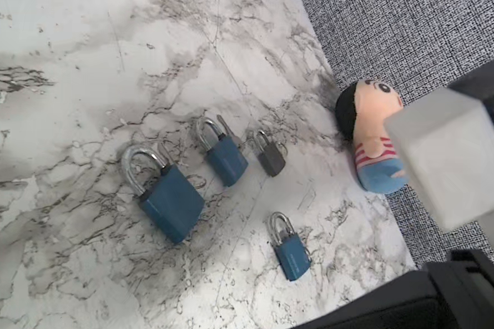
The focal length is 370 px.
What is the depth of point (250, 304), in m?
0.32
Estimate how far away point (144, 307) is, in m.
0.24
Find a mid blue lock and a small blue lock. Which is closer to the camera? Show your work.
Mid blue lock: at (171, 201), depth ≈ 27.1 cm
Small blue lock: at (227, 159), depth ≈ 34.1 cm
Depths: 27.1 < 34.1
Closer: mid blue lock
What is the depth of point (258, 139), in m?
0.42
